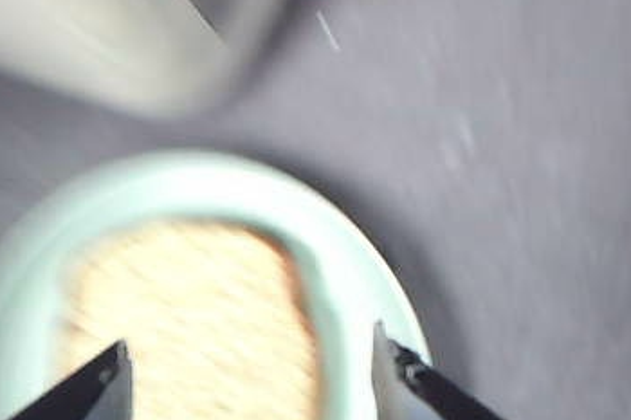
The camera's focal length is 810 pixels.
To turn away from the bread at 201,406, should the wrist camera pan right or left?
right

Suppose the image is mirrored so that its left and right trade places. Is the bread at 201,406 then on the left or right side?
right

